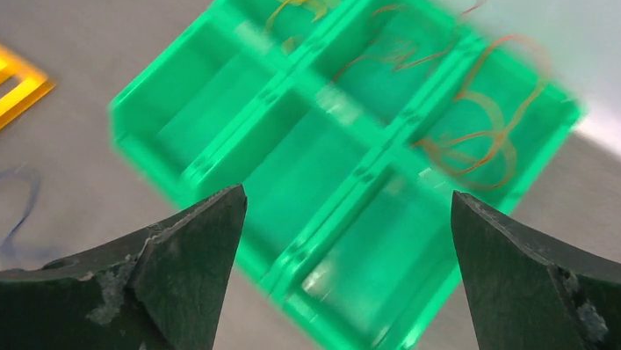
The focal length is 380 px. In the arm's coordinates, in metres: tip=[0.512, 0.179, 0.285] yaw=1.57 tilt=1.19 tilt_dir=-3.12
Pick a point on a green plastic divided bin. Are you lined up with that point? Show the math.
Green plastic divided bin: at (292, 124)
Spot straight below the gripper: (359, 246)
Gap right in the image ≈ -0.076 m
Gap up in the image ≈ 0.135 m
Image right, in the arm's axes = (cos(yaw), sin(yaw)) = (cos(1.57), sin(1.57)) = (0.001, 1.000)
Image up, in the arm's axes = (-sin(yaw), cos(yaw)) = (-1.000, 0.001)
Move = gap right × image right + gap up × image up = -0.076 × (0.001, 1.000) + 0.135 × (-1.000, 0.001) = (-0.135, -0.076) m
New position = tip + move = (0.512, 0.179) + (-0.135, -0.076) = (0.377, 0.103) m
Distance to move = √((-0.135)² + (-0.076)²) = 0.155 m
Lined up (within 0.02 m)? 0.155 ≥ 0.02, so no
